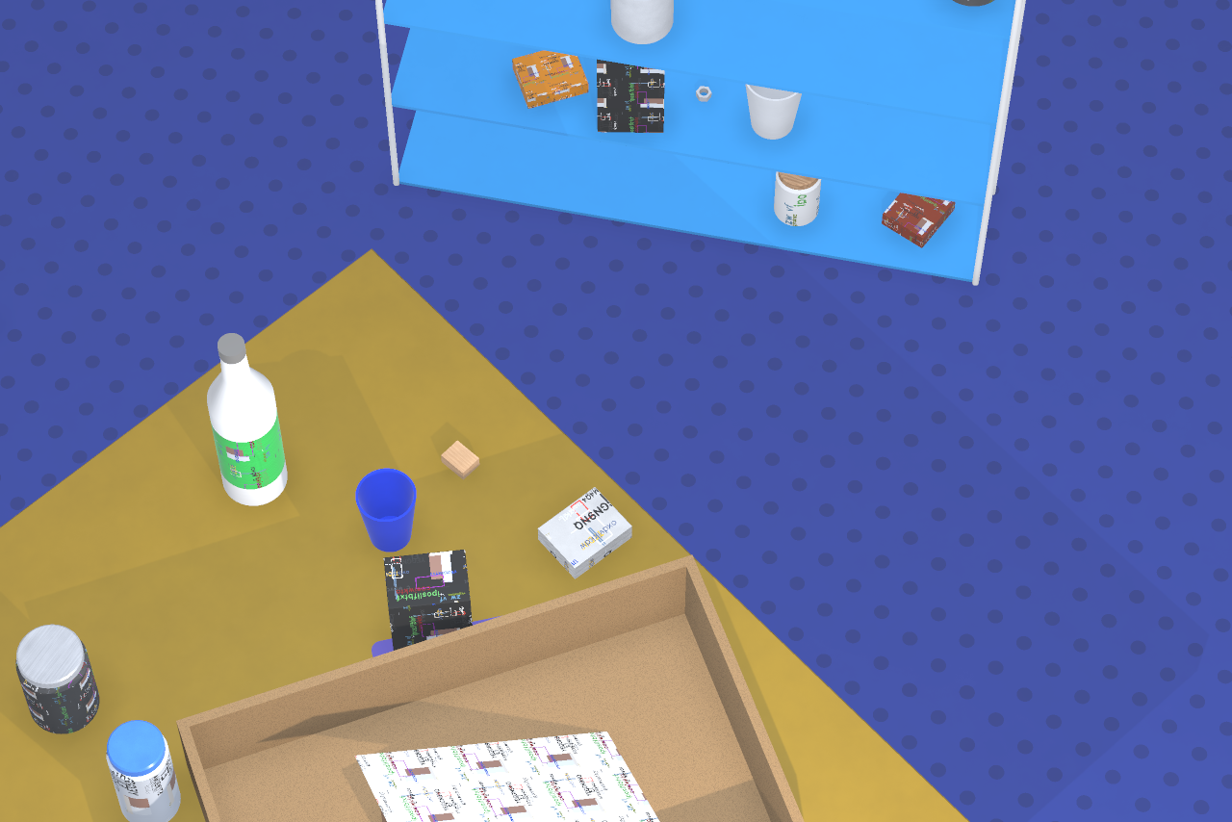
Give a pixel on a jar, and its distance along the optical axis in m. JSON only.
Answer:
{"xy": [142, 772], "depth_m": 3.943}

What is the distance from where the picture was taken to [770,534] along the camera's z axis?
5.09 metres

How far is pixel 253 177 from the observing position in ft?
17.68

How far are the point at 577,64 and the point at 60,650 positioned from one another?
1504 mm

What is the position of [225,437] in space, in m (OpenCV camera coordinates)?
(-0.440, 0.030, 4.139)

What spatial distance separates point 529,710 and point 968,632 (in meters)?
1.05

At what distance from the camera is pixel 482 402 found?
4.34 meters

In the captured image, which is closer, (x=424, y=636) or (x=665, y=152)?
(x=424, y=636)

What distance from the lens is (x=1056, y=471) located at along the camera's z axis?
514.1 centimetres

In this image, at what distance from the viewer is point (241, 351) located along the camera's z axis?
4023 mm

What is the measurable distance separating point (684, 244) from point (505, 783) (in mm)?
1489

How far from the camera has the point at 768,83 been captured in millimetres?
4980

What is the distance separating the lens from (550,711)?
4.13 metres

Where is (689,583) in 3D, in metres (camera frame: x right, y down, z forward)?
(0.082, 0.193, 4.107)

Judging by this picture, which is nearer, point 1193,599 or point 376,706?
point 376,706

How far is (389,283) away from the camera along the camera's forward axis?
4421mm

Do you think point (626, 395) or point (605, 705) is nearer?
point (605, 705)

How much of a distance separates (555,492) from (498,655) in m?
0.25
